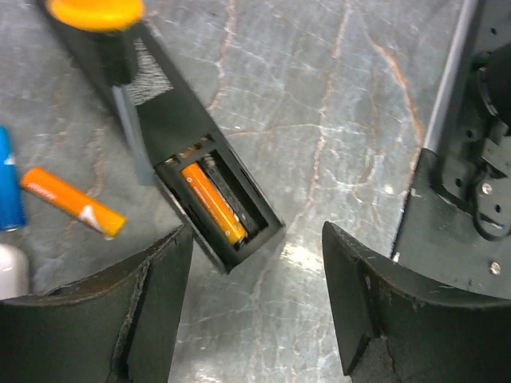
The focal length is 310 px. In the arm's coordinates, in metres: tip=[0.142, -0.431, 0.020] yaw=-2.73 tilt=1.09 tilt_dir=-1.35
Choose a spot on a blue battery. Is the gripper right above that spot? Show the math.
Blue battery: at (13, 219)
Spot straight below the gripper: (254, 233)
Error right in the image ~ -0.099 m
Error up in the image ~ 0.004 m
Image right, in the arm's axes = (cos(yaw), sin(yaw)) = (cos(-2.73), sin(-2.73)) = (-0.916, -0.400)
Image up, in the arm's axes = (-sin(yaw), cos(yaw)) = (0.400, -0.916)
Move = error right * image right + error up * image up = -0.099 * (-0.916, -0.400) + 0.004 * (0.400, -0.916) = (0.092, 0.036) m
New position = tip + move = (0.142, -0.431) + (0.092, 0.036) = (0.234, -0.395) m
Length of the move = sqrt(0.092**2 + 0.036**2) = 0.099 m
Lined up (within 0.02 m)? 0.099 >= 0.02, so no
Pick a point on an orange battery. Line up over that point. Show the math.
Orange battery: at (43, 183)
Spot straight below the gripper: (254, 233)
Error right in the image ~ -0.090 m
Error up in the image ~ 0.019 m
Image right, in the arm's axes = (cos(yaw), sin(yaw)) = (cos(-2.73), sin(-2.73)) = (-0.916, -0.400)
Image up, in the arm's axes = (-sin(yaw), cos(yaw)) = (0.400, -0.916)
Move = error right * image right + error up * image up = -0.090 * (-0.916, -0.400) + 0.019 * (0.400, -0.916) = (0.090, 0.019) m
New position = tip + move = (0.142, -0.431) + (0.090, 0.019) = (0.232, -0.412) m
Length of the move = sqrt(0.090**2 + 0.019**2) = 0.092 m
Lined up before moving (within 0.02 m)? 0.092 >= 0.02, so no
